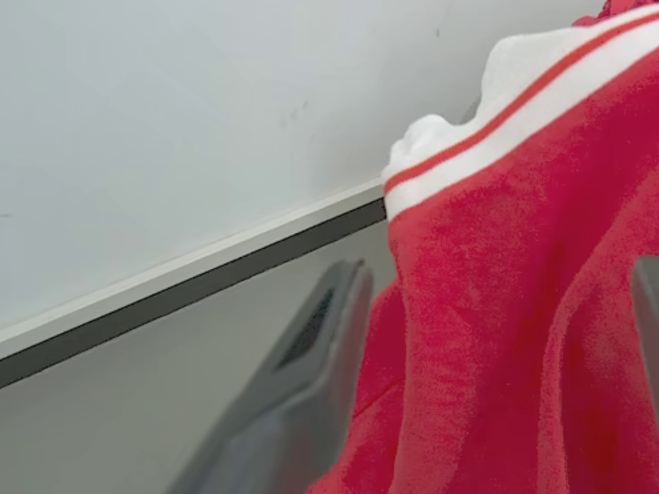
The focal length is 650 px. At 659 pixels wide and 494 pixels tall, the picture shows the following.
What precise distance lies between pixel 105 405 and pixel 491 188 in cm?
67.5

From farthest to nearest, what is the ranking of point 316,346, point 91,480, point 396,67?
point 396,67 → point 91,480 → point 316,346

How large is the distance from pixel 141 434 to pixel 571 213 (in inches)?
25.61

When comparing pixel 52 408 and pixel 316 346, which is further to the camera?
pixel 52 408

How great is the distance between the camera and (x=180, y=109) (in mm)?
686

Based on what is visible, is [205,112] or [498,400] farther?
[205,112]

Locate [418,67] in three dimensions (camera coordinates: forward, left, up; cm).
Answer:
(80.6, -11.2, 22.6)

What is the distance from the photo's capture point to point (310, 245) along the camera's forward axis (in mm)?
887

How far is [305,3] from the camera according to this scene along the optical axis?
2.230 feet

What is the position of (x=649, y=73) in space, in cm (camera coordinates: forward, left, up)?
(13.7, -7.3, 4.0)

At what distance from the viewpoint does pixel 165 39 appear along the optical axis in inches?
25.03

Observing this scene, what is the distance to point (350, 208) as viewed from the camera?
87.5 centimetres

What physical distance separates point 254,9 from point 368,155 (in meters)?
0.25

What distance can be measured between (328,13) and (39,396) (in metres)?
0.51

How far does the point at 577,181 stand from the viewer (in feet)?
0.49

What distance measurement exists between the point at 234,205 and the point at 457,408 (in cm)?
64.8

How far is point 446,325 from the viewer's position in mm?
163

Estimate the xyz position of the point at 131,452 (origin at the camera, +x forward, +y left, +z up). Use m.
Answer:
(0.706, 0.189, -0.202)

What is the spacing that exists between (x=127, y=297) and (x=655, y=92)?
2.322ft

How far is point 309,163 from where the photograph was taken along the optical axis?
2.658ft

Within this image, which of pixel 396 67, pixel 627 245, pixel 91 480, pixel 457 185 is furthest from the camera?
pixel 396 67

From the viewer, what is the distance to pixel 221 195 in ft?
2.54

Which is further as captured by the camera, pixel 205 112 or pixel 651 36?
pixel 205 112
